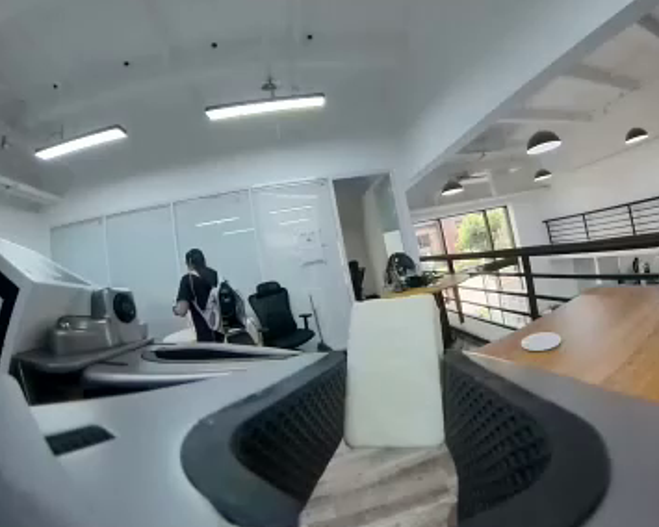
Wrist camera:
1. What depth does the camera see the surface at column 320, row 346 at (metres)? Reply in plain English.
About 3.36 metres.
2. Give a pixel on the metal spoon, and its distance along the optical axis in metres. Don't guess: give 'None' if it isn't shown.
None
3. Where in the image do you see a small white dish, and how far from the camera (in metres)? Don't guess: give 'None' if it isn't shown.
column 542, row 342, 0.76 metres
4. Which is the closer of the two, the surface at column 546, row 219 or the surface at column 164, row 17? Reply in plain English.
It's the surface at column 164, row 17.
